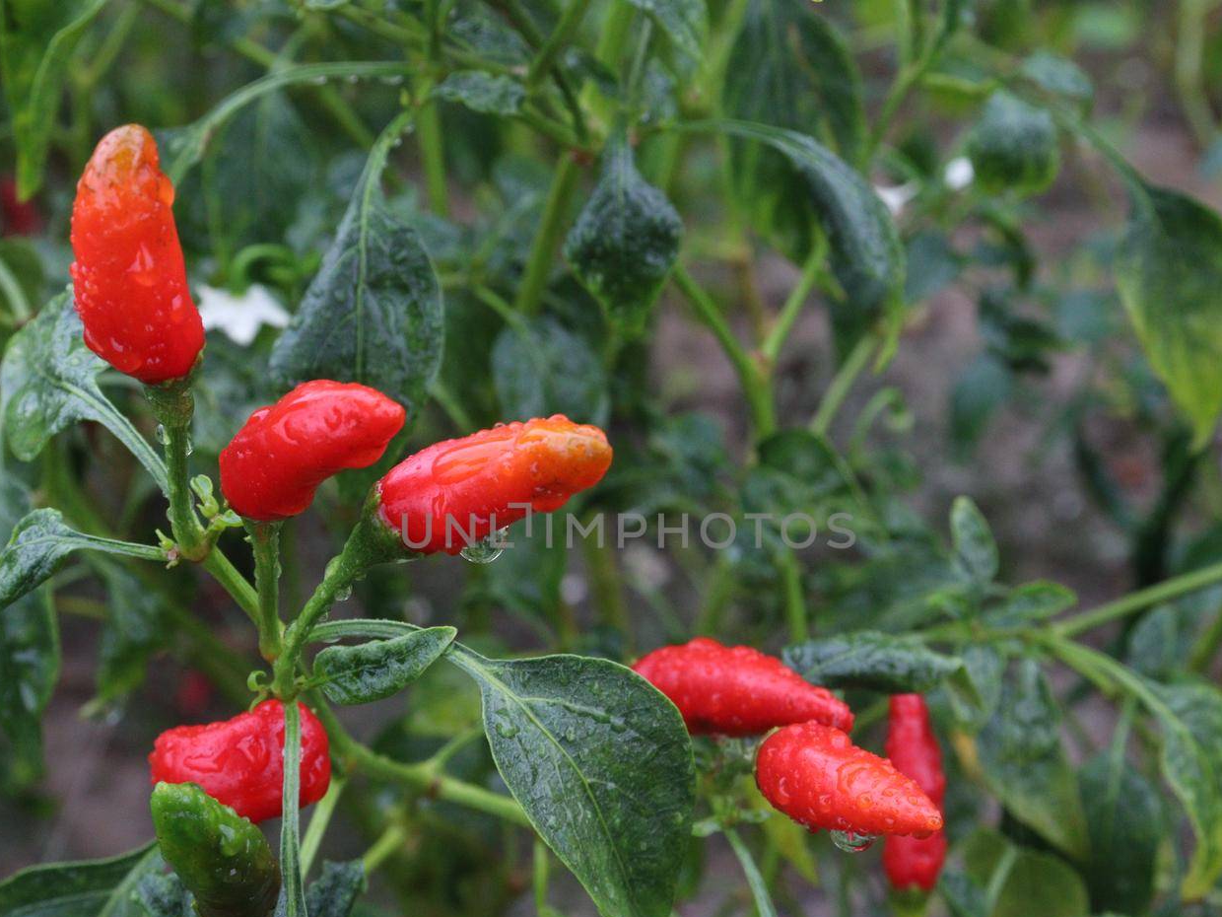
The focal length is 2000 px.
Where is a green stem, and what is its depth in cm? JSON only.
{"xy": [332, 587], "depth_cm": 25.0}
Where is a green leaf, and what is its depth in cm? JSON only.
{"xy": [369, 303], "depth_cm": 29.4}
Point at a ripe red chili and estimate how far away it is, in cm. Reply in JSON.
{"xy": [132, 263], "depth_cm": 23.5}
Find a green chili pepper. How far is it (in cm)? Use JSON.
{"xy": [215, 857], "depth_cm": 24.4}
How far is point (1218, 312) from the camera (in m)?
0.365
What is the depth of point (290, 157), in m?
0.385
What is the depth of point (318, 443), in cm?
23.9
